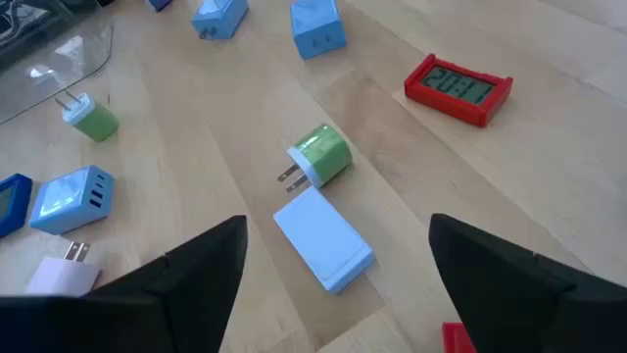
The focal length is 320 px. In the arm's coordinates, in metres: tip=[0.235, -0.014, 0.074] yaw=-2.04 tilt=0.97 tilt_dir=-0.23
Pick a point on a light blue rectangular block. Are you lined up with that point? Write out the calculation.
Light blue rectangular block: pixel (336, 253)
Spot straight below the gripper: (383, 287)
Offset right in the picture ≈ -0.023 m
Offset up in the picture ≈ 0.017 m
Picture right, in the arm's axes = (cos(yaw), sin(yaw)) = (cos(-2.04), sin(-2.04)) = (-0.452, -0.892)
Picture up, in the arm's axes = (-sin(yaw), cos(yaw)) = (0.892, -0.452)
Move = offset right × picture right + offset up × picture up = -0.023 × (-0.452, -0.892) + 0.017 × (0.892, -0.452) = (0.026, 0.013) m
Target = tip + move = (0.235, -0.014) + (0.026, 0.013) = (0.261, -0.001) m
Distance to move = √(0.026² + 0.013²) = 0.029 m
Lined up (within 0.02 m)? 0.029 ≥ 0.02, so no
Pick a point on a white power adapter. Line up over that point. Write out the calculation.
White power adapter: pixel (64, 277)
Spot straight below the gripper: (383, 287)
Offset right in the picture ≈ -0.223 m
Offset up in the picture ≈ 0.016 m
Picture right, in the arm's axes = (cos(yaw), sin(yaw)) = (cos(-2.04), sin(-2.04)) = (-0.452, -0.892)
Picture up, in the arm's axes = (-sin(yaw), cos(yaw)) = (0.892, -0.452)
Move = offset right × picture right + offset up × picture up = -0.223 × (-0.452, -0.892) + 0.016 × (0.892, -0.452) = (0.115, 0.192) m
Target = tip + move = (0.235, -0.014) + (0.115, 0.192) = (0.350, 0.178) m
Distance to move = √(0.115² + 0.192²) = 0.224 m
Lined up before moving (within 0.02 m)? 0.224 ≥ 0.02, so no
